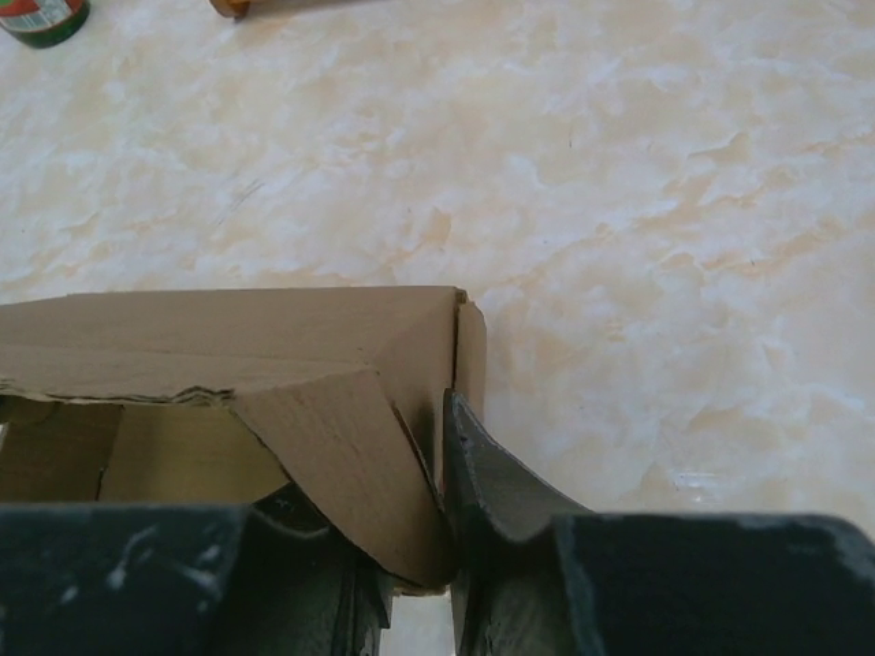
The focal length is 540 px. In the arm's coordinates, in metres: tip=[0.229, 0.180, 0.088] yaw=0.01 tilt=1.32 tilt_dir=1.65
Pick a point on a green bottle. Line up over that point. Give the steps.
Green bottle: pixel (41, 23)
Going straight down, the gripper lands at: (469, 461)
Offset right in the picture ~ -0.289 m
Offset up in the picture ~ 0.306 m
Picture right, in the arm's axes = (cos(yaw), sin(yaw)) = (cos(0.01), sin(0.01)) = (1.000, 0.010)
Picture up, in the arm's axes = (-sin(yaw), cos(yaw)) = (-0.010, 1.000)
Move = offset right * picture right + offset up * picture up = -0.289 * (1.000, 0.010) + 0.306 * (-0.010, 1.000) = (-0.292, 0.303) m
Target = tip + move = (0.229, 0.180) + (-0.292, 0.303) = (-0.063, 0.483) m
Distance to move = sqrt((-0.292)**2 + 0.303**2) = 0.421 m
Already lined up (within 0.02 m)? 0.421 >= 0.02, so no
